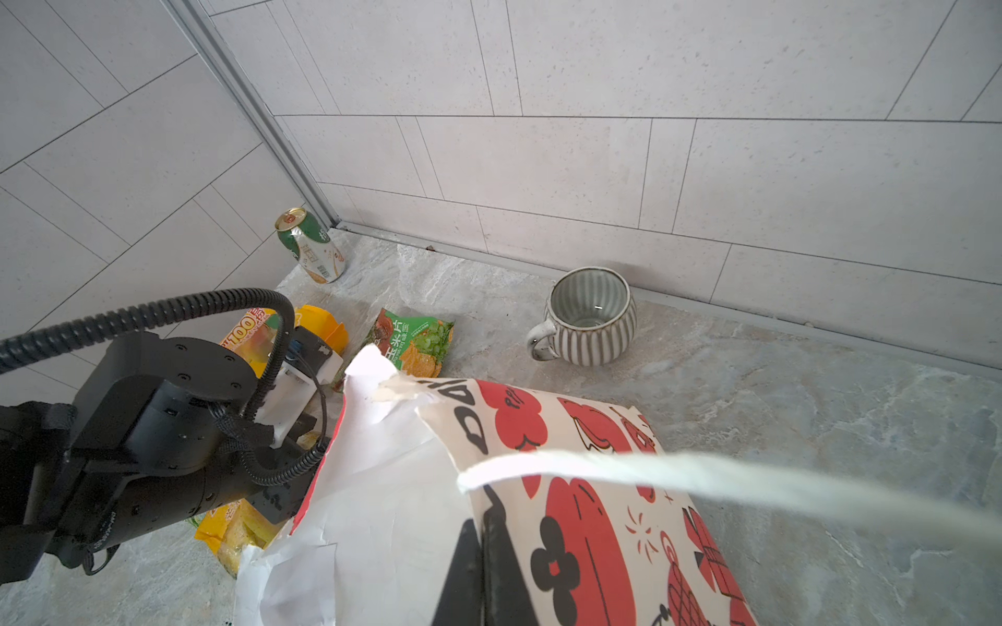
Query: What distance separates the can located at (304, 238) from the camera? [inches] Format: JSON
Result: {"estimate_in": 22.0}
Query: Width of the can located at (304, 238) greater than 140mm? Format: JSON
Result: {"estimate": false}
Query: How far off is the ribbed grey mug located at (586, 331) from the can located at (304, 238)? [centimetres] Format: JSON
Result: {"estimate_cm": 45.9}
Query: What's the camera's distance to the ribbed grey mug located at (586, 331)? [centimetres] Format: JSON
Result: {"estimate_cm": 36.0}
